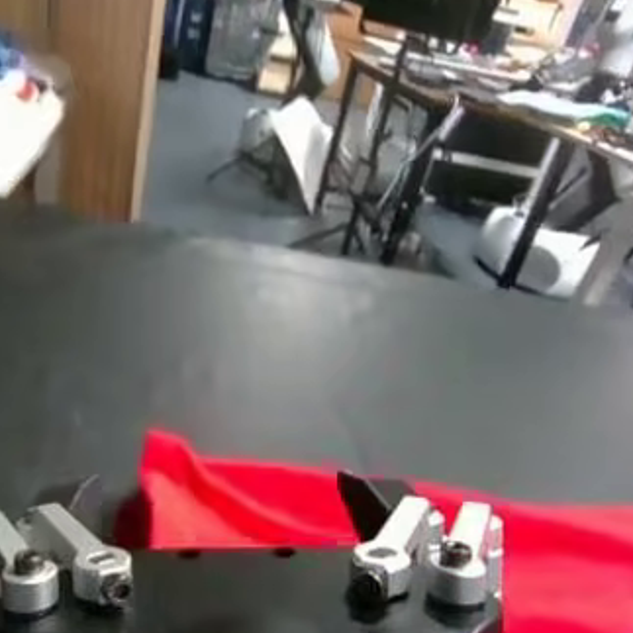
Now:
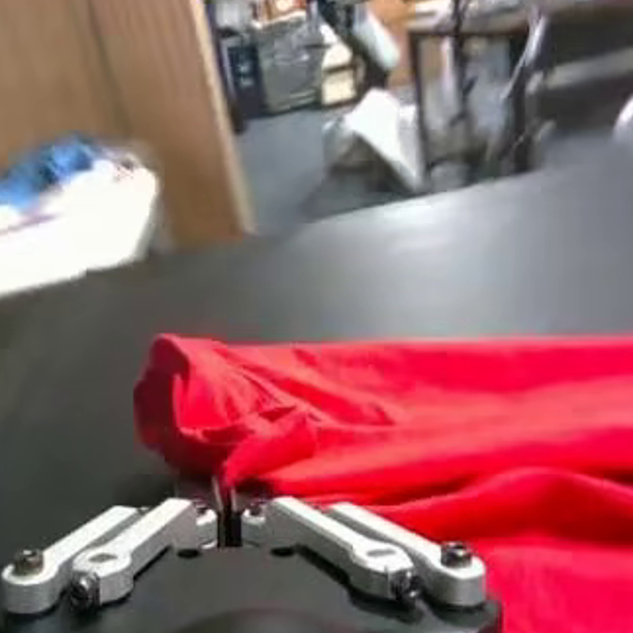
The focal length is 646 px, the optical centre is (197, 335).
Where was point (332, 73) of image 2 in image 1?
[275, 61]
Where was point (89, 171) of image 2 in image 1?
out of view
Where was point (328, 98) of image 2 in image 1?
[262, 84]
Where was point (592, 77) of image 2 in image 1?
[483, 170]
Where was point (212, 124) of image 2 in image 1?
[140, 83]
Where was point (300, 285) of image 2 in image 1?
[161, 301]
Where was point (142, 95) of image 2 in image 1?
[81, 16]
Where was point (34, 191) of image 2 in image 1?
out of view
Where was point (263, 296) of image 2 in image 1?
[121, 300]
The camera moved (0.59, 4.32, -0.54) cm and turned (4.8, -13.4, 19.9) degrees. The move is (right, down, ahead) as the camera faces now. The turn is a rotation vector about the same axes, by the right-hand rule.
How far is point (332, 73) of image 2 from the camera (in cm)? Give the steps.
Same point in image 1: (275, 61)
Lens distortion: small
Without the rotation = (275, 61) rotated by (-4.8, 13.4, -19.9) degrees = (335, 77)
Shift in y = 77 - 73 = 4 px, too small to triangulate
Depth by eye ≈ 557.5 cm
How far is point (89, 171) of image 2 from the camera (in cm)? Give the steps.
Same point in image 1: out of view, so can't triangulate
Depth by eye ≈ 91.1 cm
